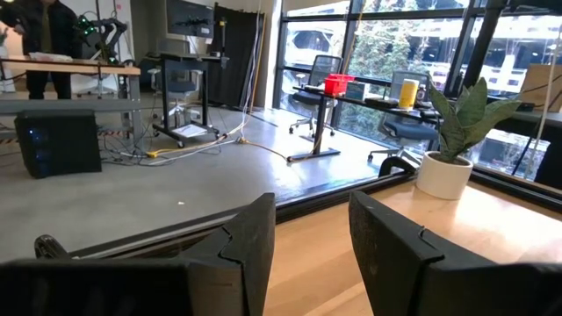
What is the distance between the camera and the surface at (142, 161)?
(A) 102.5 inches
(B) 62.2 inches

(A) 102.5 inches

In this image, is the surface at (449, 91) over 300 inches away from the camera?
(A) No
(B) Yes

(A) No

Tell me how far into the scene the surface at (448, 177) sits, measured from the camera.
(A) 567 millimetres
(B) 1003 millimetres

(A) 567 millimetres

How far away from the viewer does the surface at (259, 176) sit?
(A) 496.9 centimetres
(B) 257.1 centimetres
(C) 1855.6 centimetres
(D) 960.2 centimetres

(B) 257.1 centimetres

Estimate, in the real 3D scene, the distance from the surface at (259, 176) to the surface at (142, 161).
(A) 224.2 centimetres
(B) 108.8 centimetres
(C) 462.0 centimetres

(B) 108.8 centimetres

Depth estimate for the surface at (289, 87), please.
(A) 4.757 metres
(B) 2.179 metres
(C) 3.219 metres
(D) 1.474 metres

(A) 4.757 metres

